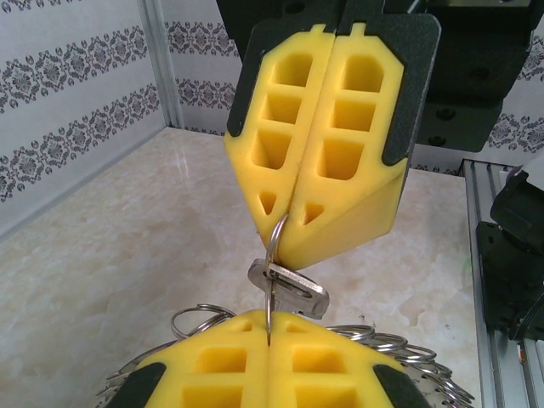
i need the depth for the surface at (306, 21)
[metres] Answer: 0.098 m
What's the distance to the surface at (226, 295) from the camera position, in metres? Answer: 0.449 m
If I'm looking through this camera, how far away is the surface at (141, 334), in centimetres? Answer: 40.7 cm
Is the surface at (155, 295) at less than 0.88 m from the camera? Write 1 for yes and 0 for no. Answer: 1
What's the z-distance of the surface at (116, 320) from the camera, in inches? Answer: 16.7 in
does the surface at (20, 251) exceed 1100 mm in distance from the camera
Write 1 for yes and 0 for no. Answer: 0
